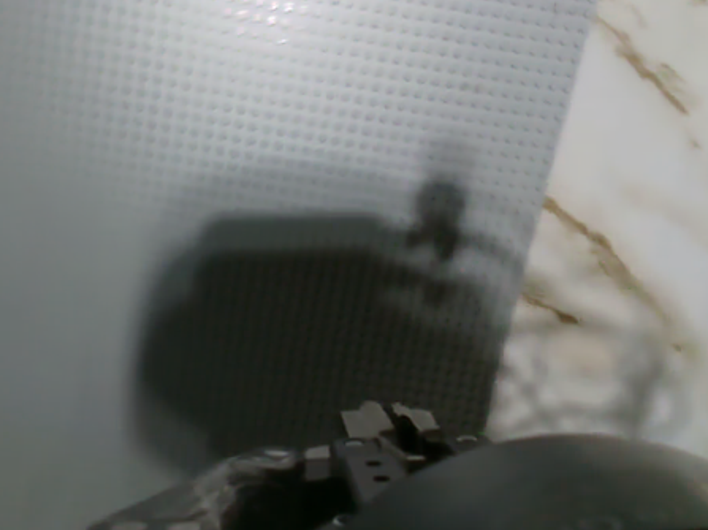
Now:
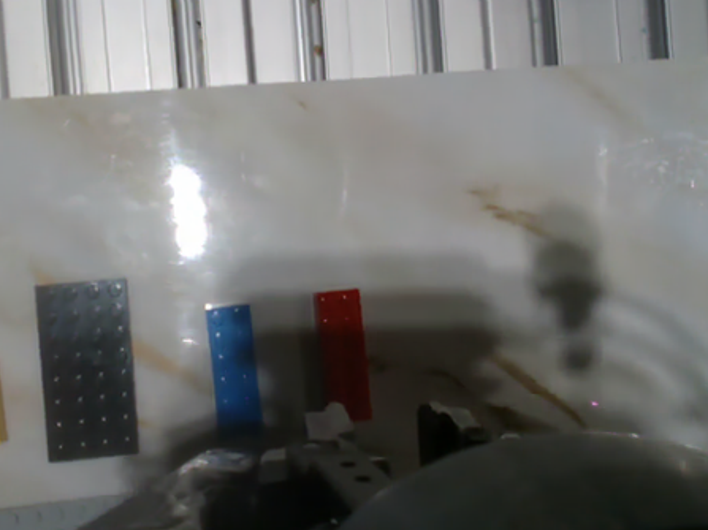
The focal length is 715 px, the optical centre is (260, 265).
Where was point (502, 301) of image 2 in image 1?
out of view
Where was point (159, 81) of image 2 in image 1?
out of view
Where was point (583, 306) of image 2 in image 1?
out of view
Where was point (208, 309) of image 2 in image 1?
out of view
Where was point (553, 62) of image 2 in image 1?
out of view
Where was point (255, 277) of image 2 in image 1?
out of view
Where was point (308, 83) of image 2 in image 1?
out of view
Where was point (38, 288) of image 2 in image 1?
out of view
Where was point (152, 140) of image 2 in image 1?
out of view
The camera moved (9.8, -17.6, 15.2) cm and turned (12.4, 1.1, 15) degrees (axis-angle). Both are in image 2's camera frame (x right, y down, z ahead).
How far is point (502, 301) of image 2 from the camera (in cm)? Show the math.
In image 1: out of view, so can't triangulate
Depth: about 27.3 cm
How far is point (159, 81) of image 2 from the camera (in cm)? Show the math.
In image 1: out of view, so can't triangulate
Depth: about 26.5 cm
